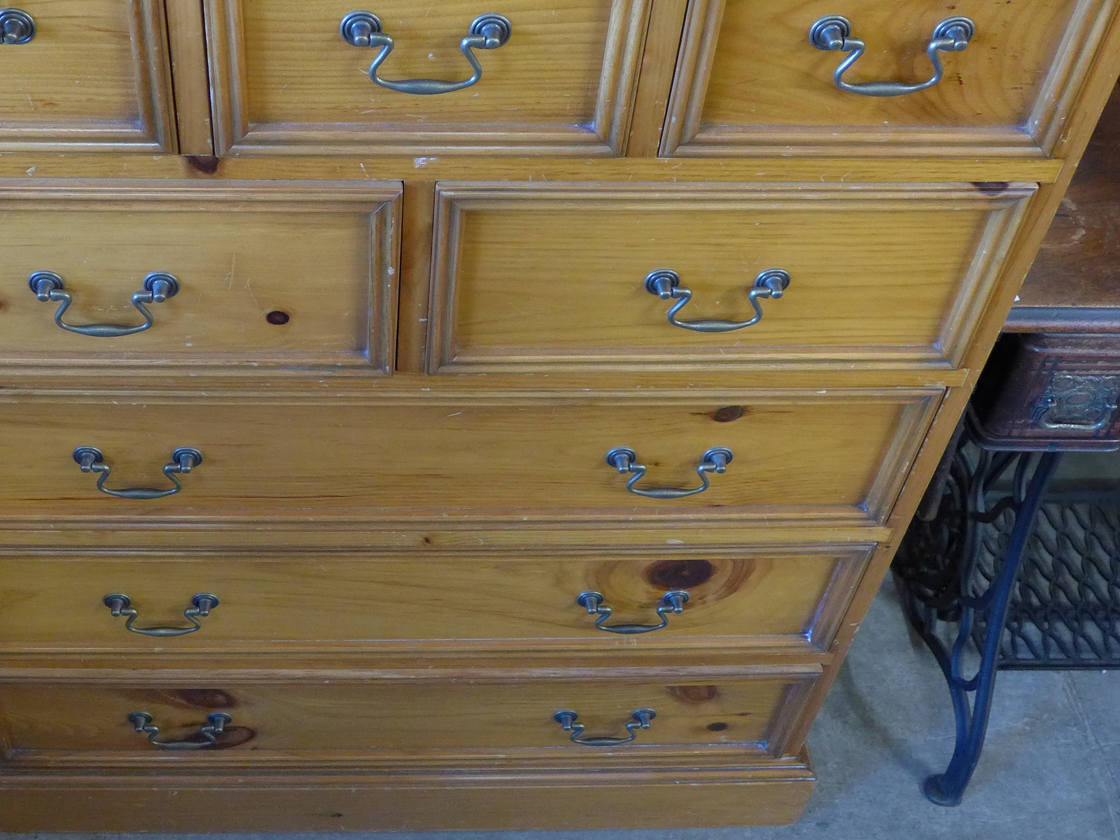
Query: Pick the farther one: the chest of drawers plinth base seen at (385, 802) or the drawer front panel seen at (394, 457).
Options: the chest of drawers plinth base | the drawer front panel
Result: the chest of drawers plinth base
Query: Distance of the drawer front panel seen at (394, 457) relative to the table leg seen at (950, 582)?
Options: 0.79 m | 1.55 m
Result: 0.79 m
